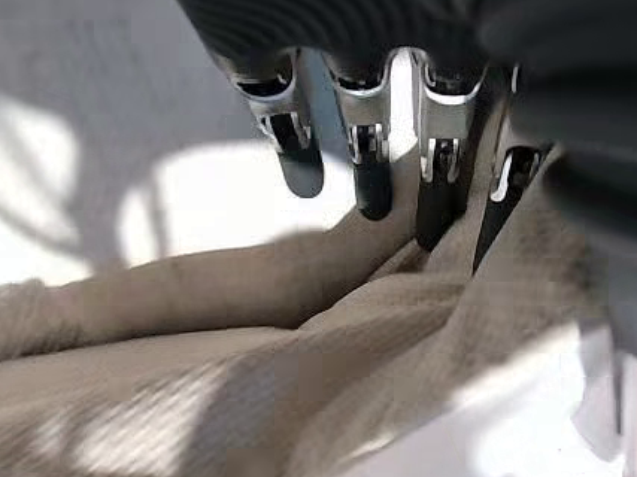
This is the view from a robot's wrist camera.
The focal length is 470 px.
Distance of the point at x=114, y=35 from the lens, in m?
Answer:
0.17 m.
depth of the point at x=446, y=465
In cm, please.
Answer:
9 cm.
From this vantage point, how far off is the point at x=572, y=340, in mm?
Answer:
82 mm.
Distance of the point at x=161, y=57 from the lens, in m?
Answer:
0.17 m.
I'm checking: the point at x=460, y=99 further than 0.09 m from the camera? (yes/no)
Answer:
Yes.
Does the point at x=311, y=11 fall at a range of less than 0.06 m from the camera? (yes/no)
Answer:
No.
